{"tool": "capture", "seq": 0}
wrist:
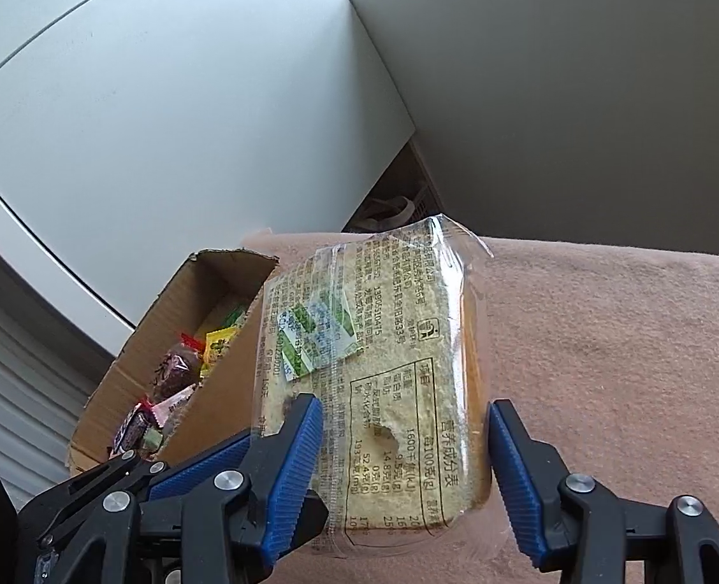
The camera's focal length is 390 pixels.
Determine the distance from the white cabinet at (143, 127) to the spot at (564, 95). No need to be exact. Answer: 62 cm
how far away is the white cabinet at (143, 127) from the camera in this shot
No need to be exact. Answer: 38 cm
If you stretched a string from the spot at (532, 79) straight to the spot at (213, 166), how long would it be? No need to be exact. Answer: 51 cm
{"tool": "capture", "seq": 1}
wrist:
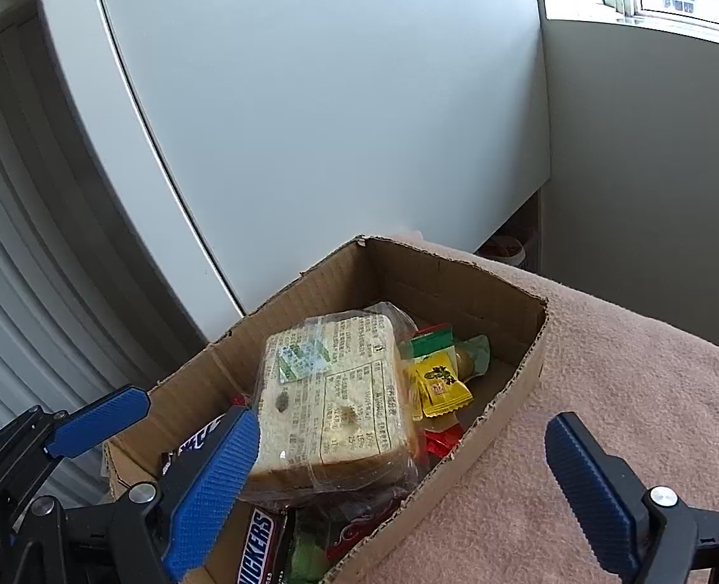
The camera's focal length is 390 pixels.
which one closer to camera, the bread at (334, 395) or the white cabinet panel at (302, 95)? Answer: The bread
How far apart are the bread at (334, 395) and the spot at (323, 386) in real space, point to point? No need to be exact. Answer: 1 cm
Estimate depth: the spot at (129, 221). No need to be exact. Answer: 23 cm
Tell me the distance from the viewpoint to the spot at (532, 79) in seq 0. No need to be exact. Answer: 54 cm
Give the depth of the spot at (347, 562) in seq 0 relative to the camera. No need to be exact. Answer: 18 cm
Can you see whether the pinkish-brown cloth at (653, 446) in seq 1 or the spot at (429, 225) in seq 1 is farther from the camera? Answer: The spot at (429, 225) in seq 1
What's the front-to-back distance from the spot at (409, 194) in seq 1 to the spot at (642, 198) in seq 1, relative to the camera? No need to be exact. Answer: 12 cm
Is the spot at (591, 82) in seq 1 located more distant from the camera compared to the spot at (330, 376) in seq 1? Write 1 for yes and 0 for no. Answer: 1
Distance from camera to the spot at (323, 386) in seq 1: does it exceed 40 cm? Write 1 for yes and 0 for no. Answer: 0
